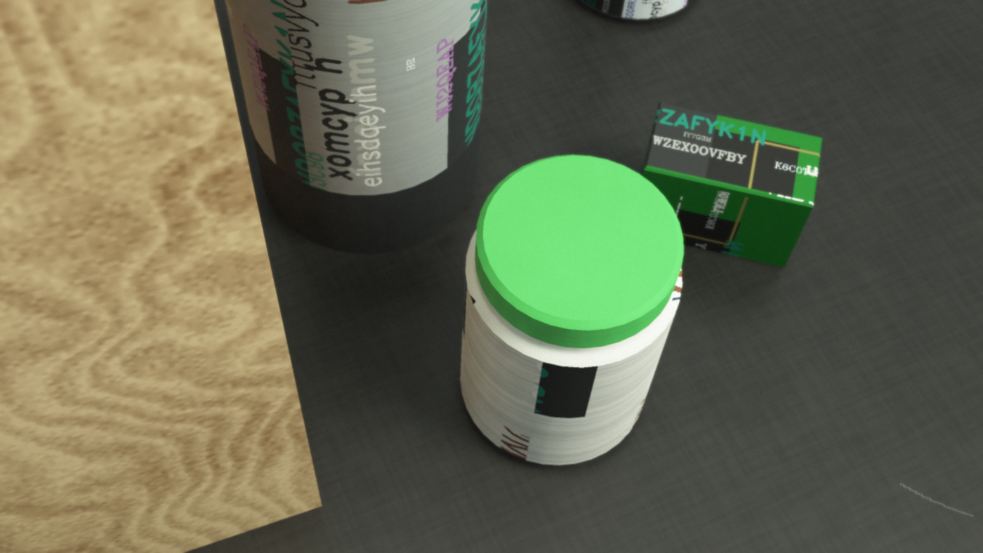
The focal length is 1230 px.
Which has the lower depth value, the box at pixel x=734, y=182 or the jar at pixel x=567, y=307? Pretty sure it's the jar.
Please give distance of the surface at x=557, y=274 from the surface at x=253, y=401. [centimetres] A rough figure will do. About 9 cm.
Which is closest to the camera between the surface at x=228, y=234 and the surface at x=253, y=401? Looks like the surface at x=228, y=234.
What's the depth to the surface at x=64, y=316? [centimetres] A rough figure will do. Depth: 27 cm.
